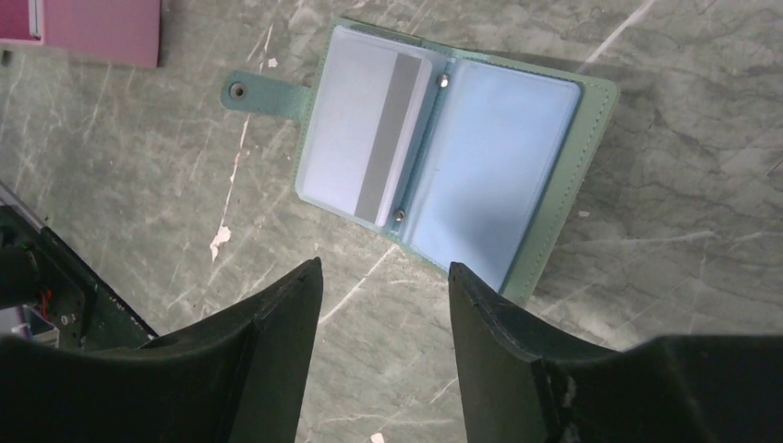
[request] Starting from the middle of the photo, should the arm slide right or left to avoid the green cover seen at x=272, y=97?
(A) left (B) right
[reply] B
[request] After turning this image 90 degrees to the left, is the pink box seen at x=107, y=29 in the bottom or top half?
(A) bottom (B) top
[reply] A
